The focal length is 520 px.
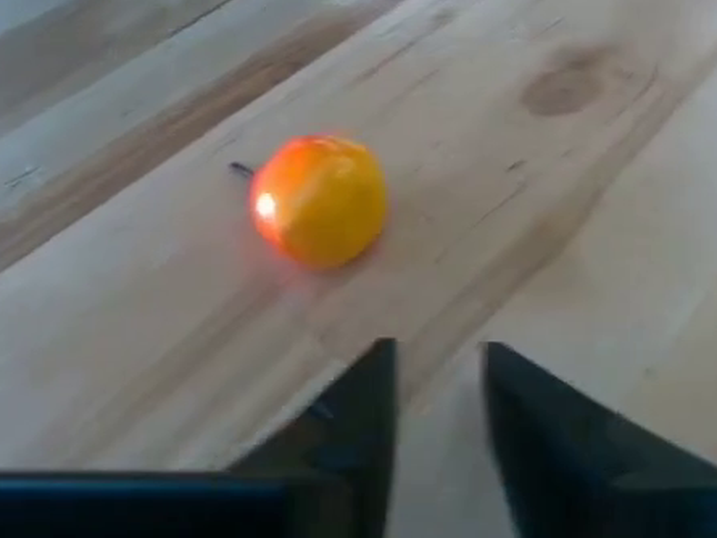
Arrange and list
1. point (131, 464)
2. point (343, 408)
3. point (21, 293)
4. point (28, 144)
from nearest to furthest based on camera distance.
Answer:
point (343, 408)
point (131, 464)
point (21, 293)
point (28, 144)

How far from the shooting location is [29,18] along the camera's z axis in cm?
18.9

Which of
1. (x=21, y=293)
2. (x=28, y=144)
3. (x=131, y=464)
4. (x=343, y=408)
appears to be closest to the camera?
(x=343, y=408)

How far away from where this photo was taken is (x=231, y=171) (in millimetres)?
156

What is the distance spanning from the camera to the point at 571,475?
6.1cm

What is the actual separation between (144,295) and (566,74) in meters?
0.15

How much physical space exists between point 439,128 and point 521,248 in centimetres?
4.7

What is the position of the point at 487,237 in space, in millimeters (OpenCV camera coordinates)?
(36, -9, 143)

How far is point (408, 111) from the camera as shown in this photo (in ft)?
0.54

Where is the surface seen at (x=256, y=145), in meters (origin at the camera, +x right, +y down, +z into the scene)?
(-0.030, -0.037, 0.160)

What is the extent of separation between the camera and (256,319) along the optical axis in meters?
0.14

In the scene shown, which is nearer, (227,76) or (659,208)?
(659,208)

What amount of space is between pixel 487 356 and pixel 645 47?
0.474ft

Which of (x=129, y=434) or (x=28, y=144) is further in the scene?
(x=28, y=144)

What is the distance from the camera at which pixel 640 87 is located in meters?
0.17

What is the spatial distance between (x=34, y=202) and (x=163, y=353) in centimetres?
6.3

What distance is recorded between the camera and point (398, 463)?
0.386 ft

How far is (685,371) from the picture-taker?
12.4cm

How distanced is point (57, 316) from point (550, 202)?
0.447 feet

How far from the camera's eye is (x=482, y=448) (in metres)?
0.12

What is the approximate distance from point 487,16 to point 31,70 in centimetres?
15.5

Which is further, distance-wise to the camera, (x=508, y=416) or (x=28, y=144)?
(x=28, y=144)

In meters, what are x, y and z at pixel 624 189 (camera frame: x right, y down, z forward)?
(0.078, -0.023, 0.148)
